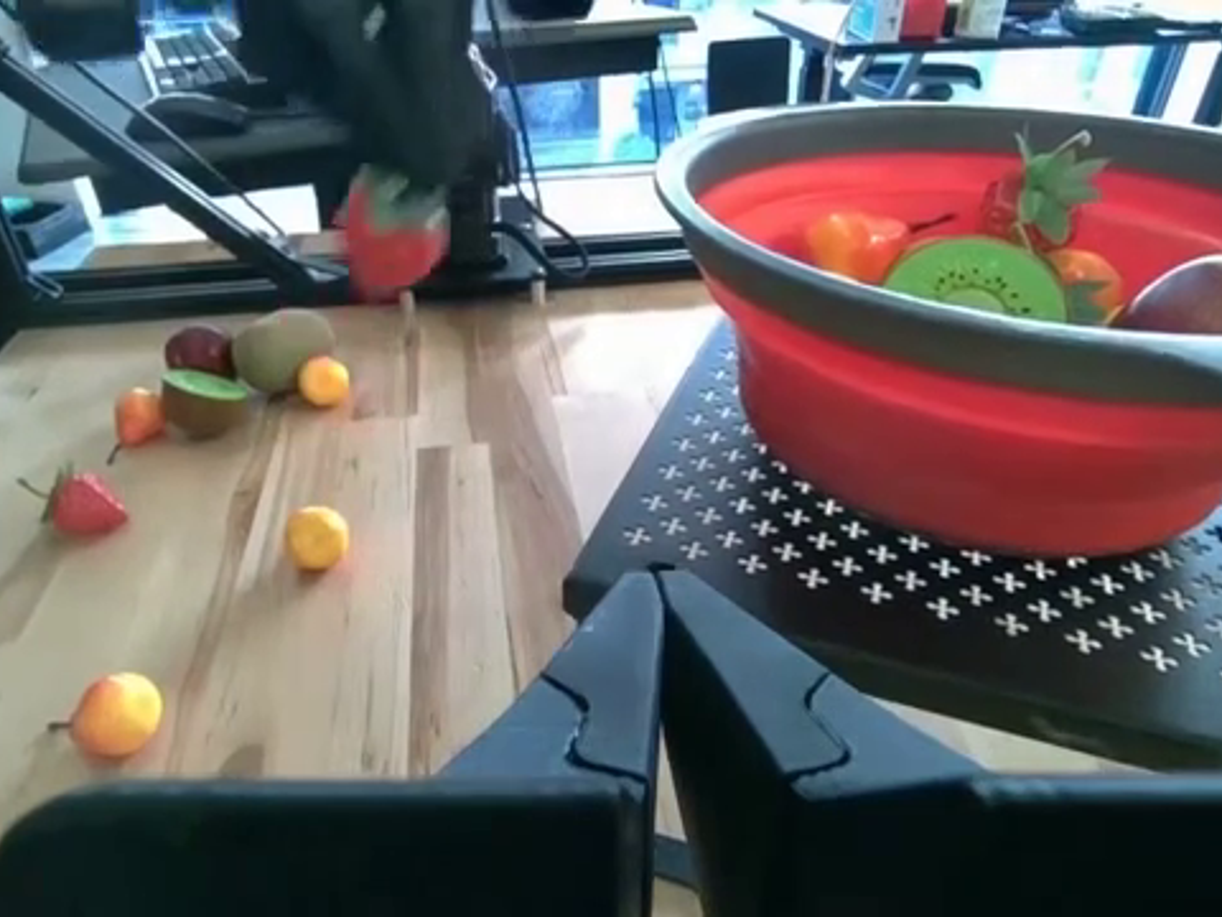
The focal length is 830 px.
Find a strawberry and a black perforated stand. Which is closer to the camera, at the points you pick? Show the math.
Strawberry: pixel (82, 510), depth ~ 43.2 cm
Black perforated stand: pixel (1187, 653), depth ~ 19.1 cm
Comparison: 19.1 < 43.2
Answer: black perforated stand
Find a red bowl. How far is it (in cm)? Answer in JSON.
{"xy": [1027, 436], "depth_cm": 17.0}
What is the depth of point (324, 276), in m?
0.676
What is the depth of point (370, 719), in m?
0.342
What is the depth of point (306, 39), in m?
0.248
